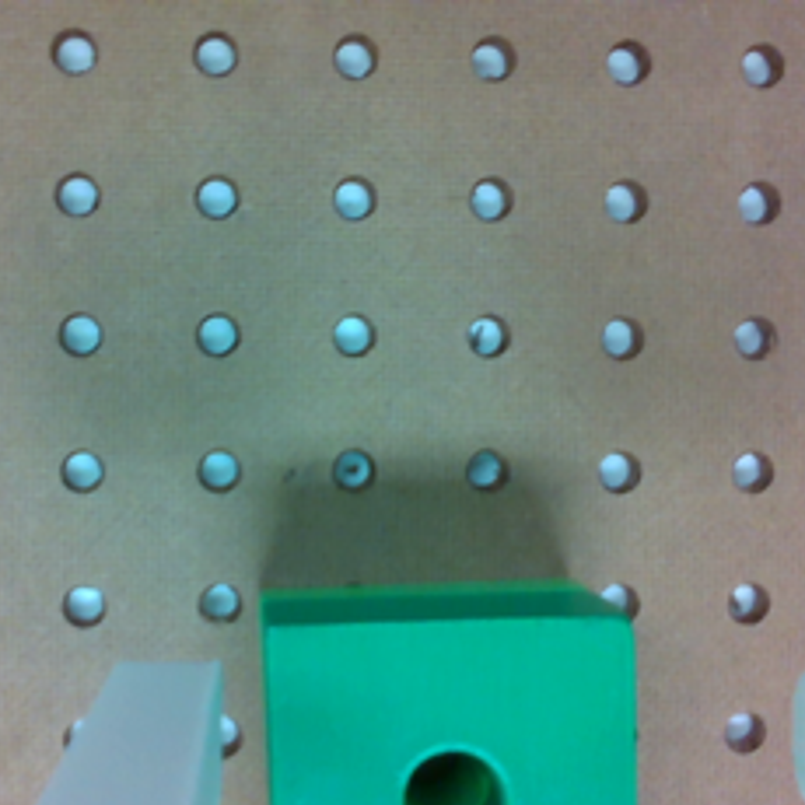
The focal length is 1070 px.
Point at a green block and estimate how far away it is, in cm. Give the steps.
Location: (439, 712)
Opposite edges: (267, 710), (635, 710)
Size in the image = 635 - 267 = 368 px
Physical size ≈ 6.0 cm
Depth = focal length · physical size / size in the image = 1070 · 6.0 / 368 = 17.4 cm
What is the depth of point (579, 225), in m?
0.201
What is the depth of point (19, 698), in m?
0.201
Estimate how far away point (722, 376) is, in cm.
20.5
